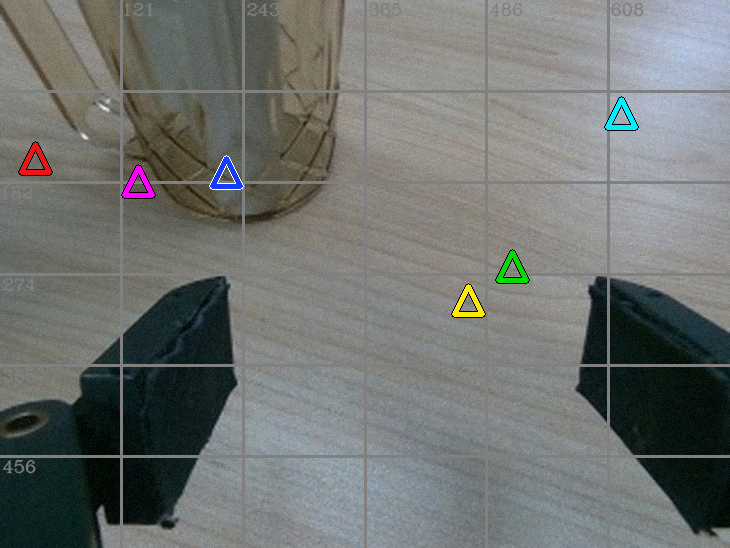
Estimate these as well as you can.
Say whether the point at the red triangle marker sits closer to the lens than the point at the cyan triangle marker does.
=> yes
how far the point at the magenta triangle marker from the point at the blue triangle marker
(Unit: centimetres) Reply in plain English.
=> Around 5.0 centimeters.
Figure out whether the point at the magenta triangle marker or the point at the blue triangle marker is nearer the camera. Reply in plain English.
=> The point at the blue triangle marker is closest.
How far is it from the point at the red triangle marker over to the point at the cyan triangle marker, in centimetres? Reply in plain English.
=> Roughly 25.6 centimeters.
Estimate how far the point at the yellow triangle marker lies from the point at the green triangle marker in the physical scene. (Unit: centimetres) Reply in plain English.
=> Straight line: 2.3 centimeters.
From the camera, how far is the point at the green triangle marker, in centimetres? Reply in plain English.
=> The point at the green triangle marker sits about 17.5 centimeters away.
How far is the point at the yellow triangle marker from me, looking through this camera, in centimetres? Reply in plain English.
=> Somewhere near 16.5 centimeters.
